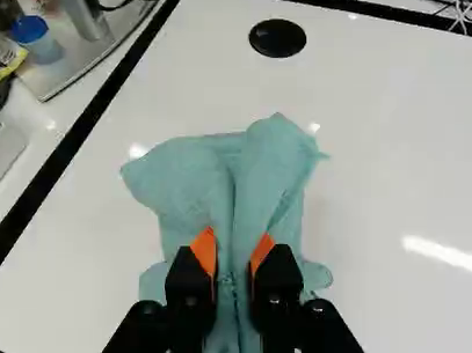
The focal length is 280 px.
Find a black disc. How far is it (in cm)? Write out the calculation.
Location: (273, 37)
Opposite edges: (249, 38), (305, 38)
Size in the image = 305 − 249 = 56 px
True size ≈ 8.6 cm
Depth = focal length × true size ÷ size in the image = 280 × 8.6 ÷ 56 = 43.0 cm
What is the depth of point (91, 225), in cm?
29.4
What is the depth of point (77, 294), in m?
0.262
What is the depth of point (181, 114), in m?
0.368
